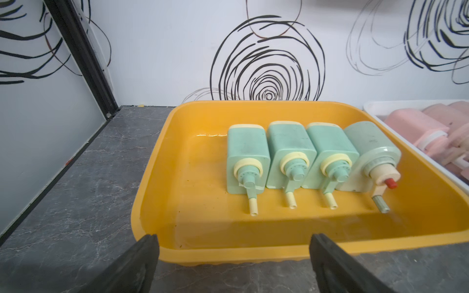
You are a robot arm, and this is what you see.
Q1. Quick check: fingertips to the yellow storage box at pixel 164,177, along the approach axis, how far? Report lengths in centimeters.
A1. 11.6cm

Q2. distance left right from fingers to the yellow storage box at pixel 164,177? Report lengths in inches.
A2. 3.6in to the left

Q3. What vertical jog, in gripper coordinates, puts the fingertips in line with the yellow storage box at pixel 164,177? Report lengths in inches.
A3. 1.7in down

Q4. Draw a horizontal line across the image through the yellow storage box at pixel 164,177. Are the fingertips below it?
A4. yes

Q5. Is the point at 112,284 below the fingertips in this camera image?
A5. yes

